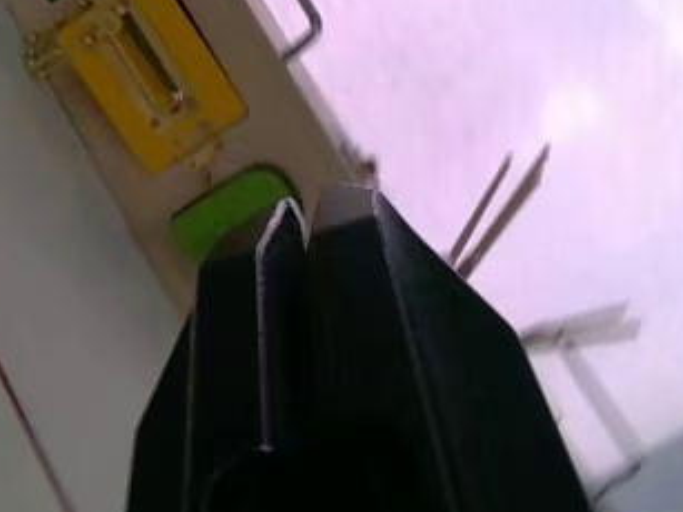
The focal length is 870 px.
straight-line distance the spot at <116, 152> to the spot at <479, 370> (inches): 16
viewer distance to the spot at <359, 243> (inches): 3
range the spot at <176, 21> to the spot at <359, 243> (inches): 16
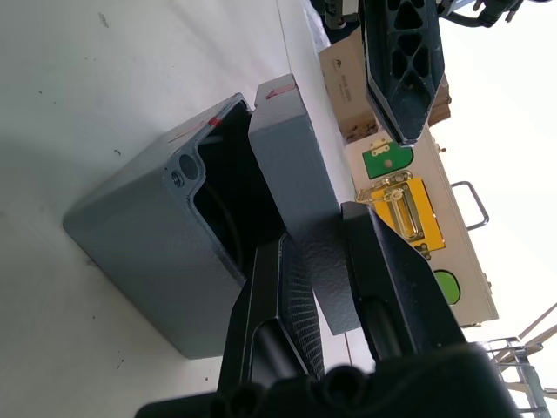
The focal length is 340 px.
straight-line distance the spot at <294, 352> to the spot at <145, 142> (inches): 4
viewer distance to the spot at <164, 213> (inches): 4
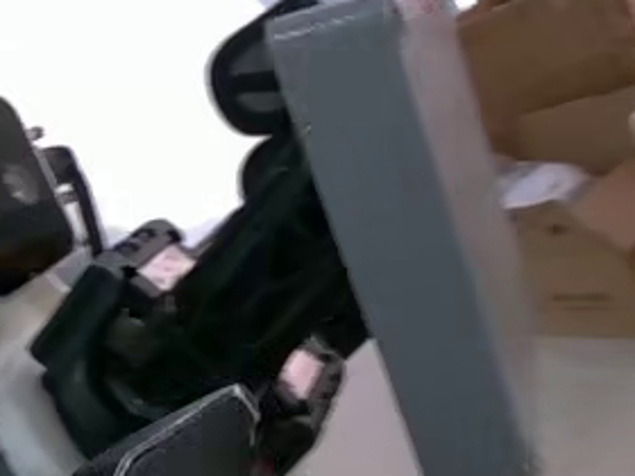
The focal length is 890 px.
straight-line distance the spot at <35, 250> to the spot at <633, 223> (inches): 16
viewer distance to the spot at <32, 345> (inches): 7
